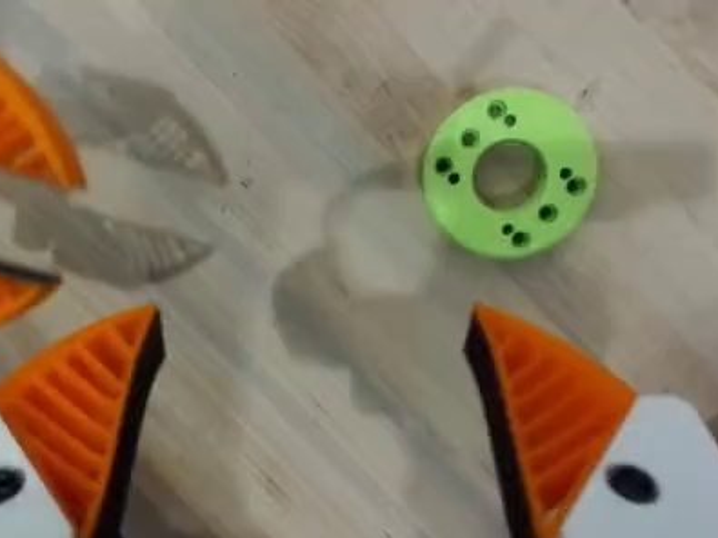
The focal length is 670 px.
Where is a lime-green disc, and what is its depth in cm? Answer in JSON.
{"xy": [508, 173], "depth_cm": 36.8}
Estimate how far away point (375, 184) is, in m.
0.387
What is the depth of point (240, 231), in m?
0.406
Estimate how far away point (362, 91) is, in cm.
37.8
